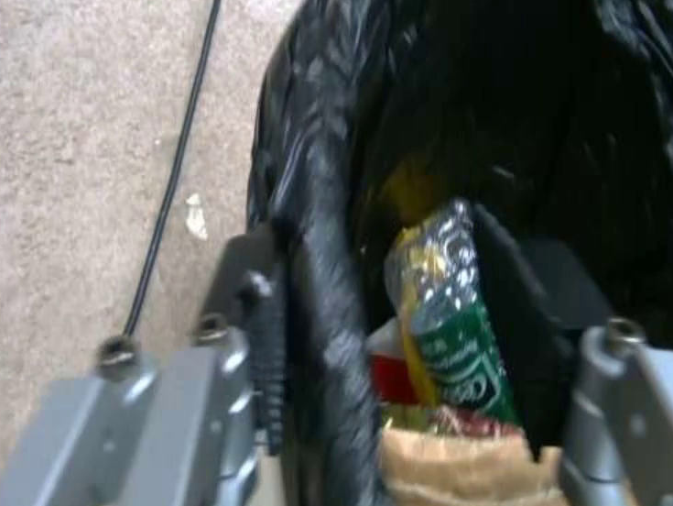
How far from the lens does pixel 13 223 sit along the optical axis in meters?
0.337

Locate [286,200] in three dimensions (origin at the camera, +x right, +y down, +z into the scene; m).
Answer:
(-0.015, -0.012, 0.134)

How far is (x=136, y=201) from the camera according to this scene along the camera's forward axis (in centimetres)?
36.9

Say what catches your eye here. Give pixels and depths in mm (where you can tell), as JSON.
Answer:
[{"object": "tiny pale scrap", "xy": [196, 215], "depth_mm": 381}, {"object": "black bag", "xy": [595, 94]}, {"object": "green-labelled clear bottle", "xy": [448, 313]}]

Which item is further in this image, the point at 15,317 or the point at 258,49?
the point at 258,49

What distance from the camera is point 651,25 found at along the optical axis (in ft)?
0.631

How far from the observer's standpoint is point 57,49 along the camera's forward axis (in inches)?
15.02

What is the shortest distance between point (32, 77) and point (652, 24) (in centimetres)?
43.0

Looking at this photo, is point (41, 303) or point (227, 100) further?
point (227, 100)

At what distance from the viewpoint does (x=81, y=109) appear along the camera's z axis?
375 mm

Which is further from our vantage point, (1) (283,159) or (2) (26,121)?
(2) (26,121)

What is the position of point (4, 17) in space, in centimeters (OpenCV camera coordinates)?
(-28.1, -14.9, 37.5)

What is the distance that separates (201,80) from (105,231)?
13.6 centimetres

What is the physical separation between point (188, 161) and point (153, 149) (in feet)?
0.097

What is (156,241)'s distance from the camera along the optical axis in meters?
0.364

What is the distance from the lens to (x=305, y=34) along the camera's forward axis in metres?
0.160

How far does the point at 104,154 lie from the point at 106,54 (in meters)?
0.075

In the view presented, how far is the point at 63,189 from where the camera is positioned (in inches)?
13.94
